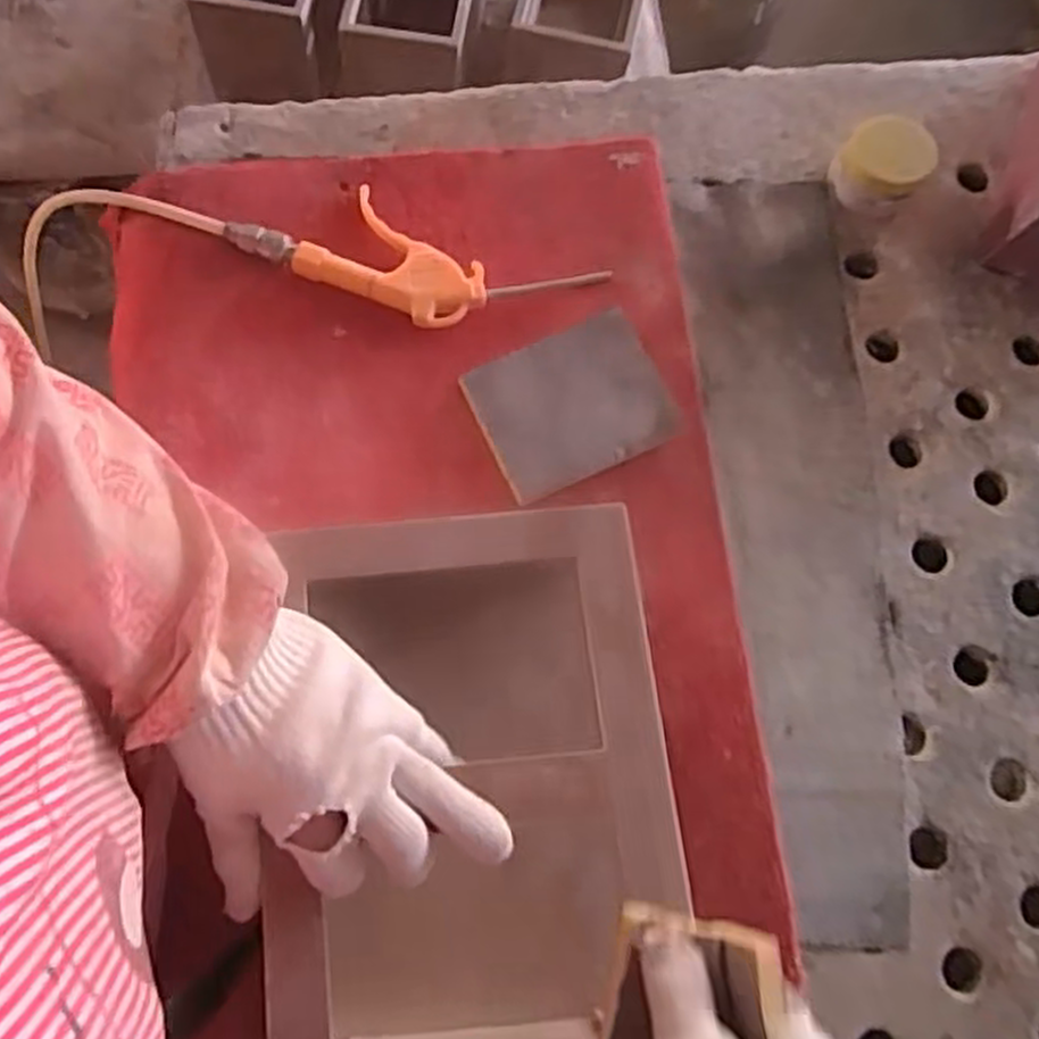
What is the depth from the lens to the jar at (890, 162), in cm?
63.3
